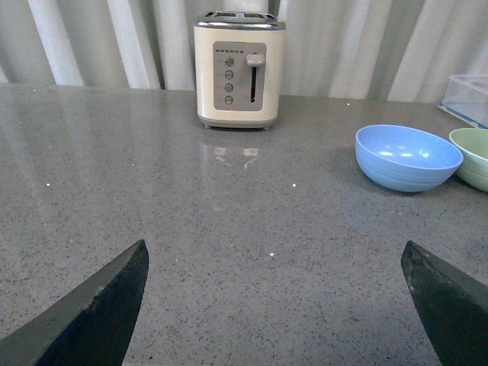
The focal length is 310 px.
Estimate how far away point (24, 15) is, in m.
0.72
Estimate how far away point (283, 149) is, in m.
0.51
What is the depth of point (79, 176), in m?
0.42
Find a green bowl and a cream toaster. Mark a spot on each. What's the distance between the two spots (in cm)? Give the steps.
Green bowl: at (470, 140), depth ≈ 47.3 cm
Cream toaster: at (239, 46), depth ≈ 47.2 cm
Offset in the image plane ≈ 39.0 cm
Depth offset = 47.3 - 47.2 = 0.1 cm
Distance = √(offset in the image plane² + depth offset²) = √(39.0² + 0.1²) = 39.0 cm
